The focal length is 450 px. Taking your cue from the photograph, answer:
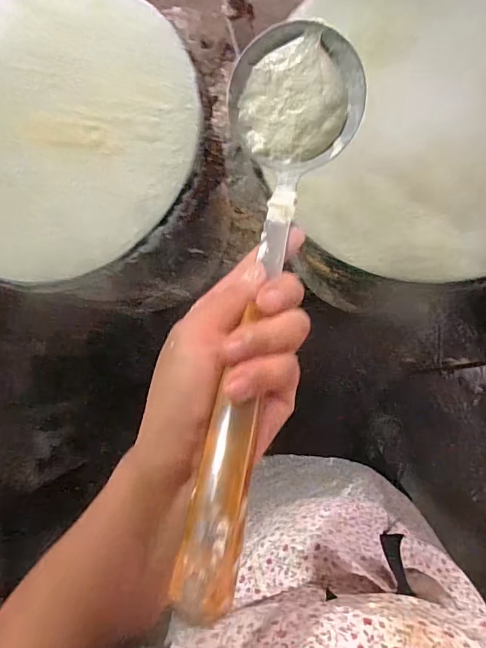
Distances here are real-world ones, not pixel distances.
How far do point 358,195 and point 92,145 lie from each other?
314 mm

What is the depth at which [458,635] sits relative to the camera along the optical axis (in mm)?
249

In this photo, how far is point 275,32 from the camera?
30.9cm

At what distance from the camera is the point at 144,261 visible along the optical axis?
660 millimetres

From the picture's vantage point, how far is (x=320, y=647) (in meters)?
0.228

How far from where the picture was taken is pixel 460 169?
0.475 metres

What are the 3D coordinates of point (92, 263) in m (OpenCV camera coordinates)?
(-0.180, -0.072, 0.537)

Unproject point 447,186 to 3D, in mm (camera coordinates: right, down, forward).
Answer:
(215, -144, 475)

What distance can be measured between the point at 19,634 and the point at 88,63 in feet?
1.873

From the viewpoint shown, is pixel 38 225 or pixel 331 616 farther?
pixel 38 225

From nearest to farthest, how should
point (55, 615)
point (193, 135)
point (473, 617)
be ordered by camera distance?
point (55, 615) < point (473, 617) < point (193, 135)

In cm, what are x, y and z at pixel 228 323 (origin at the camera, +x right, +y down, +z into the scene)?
(-0.8, -0.1, 24.0)

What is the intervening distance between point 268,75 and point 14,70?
14.92 inches

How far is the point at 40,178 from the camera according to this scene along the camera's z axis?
53.3 centimetres

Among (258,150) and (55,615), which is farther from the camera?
(258,150)

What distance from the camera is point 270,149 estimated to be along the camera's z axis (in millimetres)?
335

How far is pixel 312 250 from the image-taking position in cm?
51.6

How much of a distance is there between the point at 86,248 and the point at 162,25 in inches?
11.31

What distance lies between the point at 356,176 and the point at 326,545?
1.218 ft

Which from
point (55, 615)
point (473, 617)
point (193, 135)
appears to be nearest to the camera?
point (55, 615)

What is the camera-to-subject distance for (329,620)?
0.823 feet

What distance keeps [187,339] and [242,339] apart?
0.029 m

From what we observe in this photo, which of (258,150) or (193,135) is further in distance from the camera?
(193,135)
